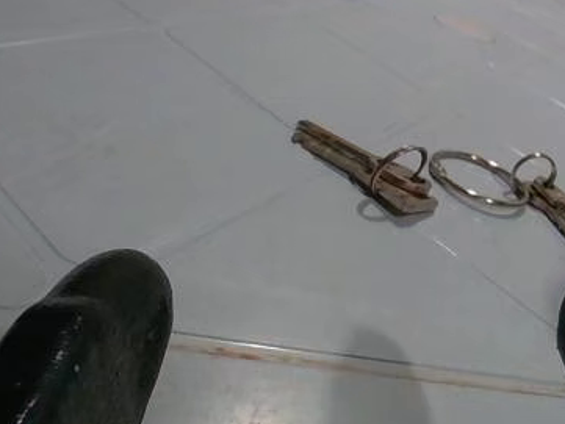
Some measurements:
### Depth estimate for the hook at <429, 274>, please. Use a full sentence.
I'd need a view that shows the hook, and this one doesn't.

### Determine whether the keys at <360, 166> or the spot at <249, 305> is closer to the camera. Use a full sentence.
When the keys at <360, 166> and the spot at <249, 305> are compared by distance to the camera, the closer is the spot at <249, 305>.

